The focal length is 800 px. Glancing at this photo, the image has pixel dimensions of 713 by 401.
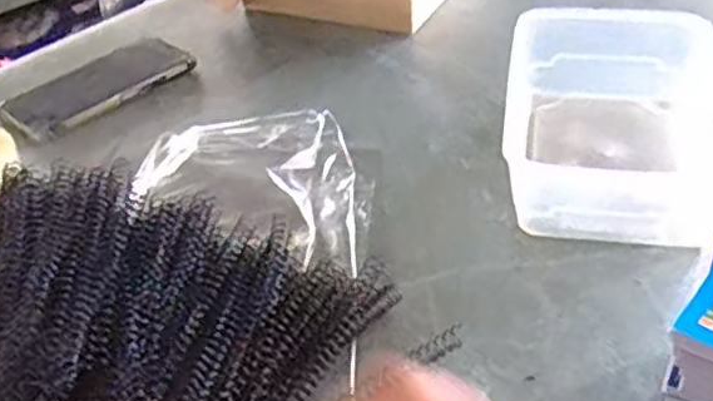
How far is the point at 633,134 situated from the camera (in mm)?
647

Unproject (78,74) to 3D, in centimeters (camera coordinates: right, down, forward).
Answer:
(-27.3, -12.4, 79.6)

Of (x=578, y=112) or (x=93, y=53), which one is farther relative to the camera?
(x=93, y=53)

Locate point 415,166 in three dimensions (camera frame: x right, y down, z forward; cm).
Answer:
(4.7, -2.8, 64.3)

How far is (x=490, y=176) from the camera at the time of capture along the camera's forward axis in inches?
24.60

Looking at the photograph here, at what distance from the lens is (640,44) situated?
69.5cm

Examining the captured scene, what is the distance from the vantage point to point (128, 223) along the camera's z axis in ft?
1.601

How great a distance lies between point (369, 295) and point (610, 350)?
0.498 ft

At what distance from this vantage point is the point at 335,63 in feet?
2.620

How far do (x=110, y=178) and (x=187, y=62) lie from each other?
312mm

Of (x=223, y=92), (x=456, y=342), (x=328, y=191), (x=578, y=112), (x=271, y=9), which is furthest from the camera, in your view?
(x=271, y=9)

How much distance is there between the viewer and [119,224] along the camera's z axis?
486mm

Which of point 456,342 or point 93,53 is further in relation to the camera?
point 93,53

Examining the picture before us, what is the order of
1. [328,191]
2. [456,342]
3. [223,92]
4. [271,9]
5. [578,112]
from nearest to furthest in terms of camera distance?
[456,342] → [328,191] → [578,112] → [223,92] → [271,9]

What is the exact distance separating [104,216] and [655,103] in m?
0.459

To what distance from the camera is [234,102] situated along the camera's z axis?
0.754m

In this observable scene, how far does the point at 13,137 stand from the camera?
0.697 meters

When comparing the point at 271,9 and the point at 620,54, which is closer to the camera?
the point at 620,54

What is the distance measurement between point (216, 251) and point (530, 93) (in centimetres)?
33.9

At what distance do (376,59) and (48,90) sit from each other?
317 mm

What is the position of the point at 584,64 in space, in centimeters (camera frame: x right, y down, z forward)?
(20.3, -12.1, 70.8)

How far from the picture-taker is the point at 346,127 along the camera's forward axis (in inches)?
27.31

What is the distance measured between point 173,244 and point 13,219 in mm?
93
